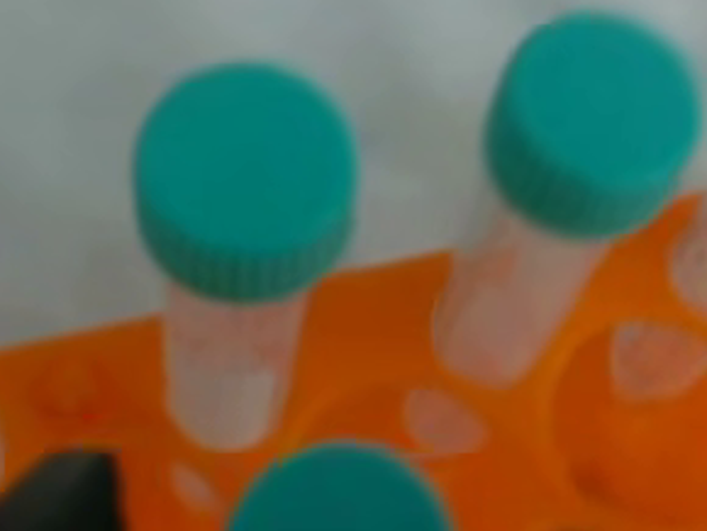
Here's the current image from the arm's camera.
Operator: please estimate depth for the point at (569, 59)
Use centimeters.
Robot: roughly 14.2 cm
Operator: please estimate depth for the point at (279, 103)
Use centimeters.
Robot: roughly 13.9 cm
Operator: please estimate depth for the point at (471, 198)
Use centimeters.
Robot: roughly 26.5 cm
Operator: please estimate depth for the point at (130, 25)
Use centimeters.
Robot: roughly 27.6 cm
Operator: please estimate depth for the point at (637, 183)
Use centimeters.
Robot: roughly 13.8 cm
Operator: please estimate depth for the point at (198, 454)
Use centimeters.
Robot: roughly 18.2 cm
